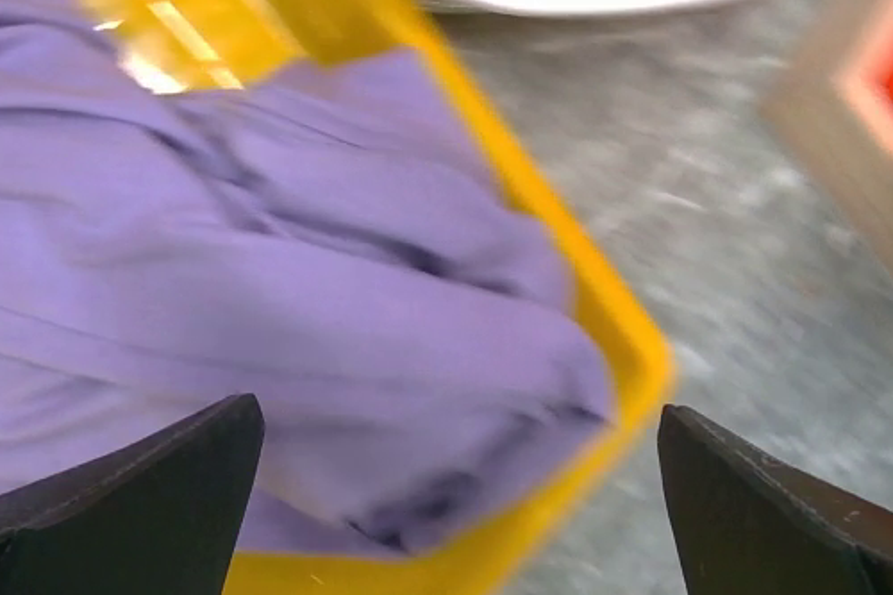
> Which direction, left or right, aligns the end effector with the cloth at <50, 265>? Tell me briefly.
The cloth at <50, 265>? left.
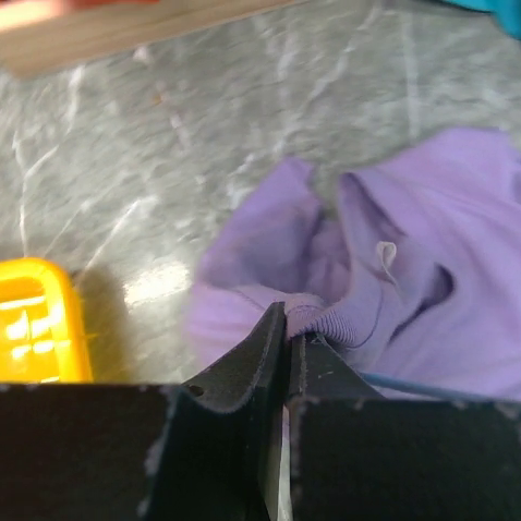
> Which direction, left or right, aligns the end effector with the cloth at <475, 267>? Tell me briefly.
The cloth at <475, 267>? right.
